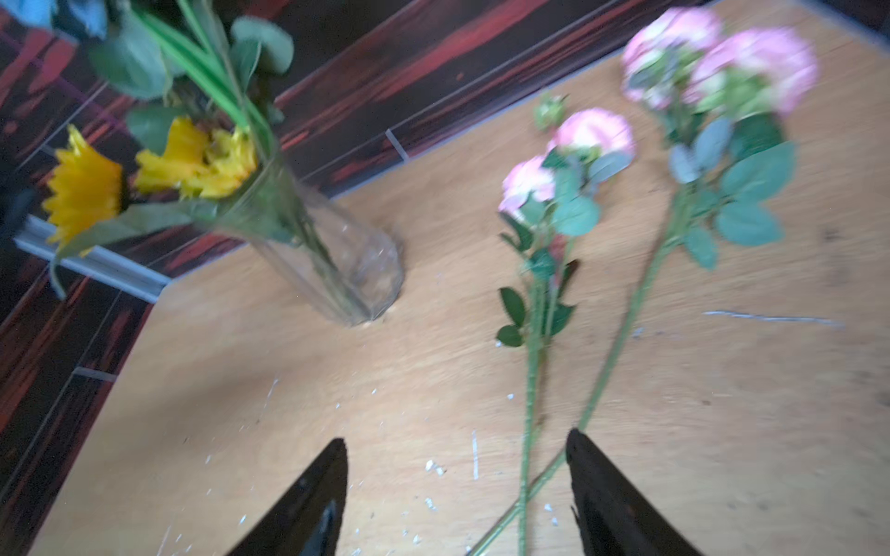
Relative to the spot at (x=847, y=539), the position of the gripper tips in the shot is higher.
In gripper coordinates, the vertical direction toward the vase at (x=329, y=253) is down.
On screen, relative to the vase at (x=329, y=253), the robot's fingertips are lower.
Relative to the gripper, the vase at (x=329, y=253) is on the left.
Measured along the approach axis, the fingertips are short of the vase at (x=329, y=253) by 22.4 centimetres.
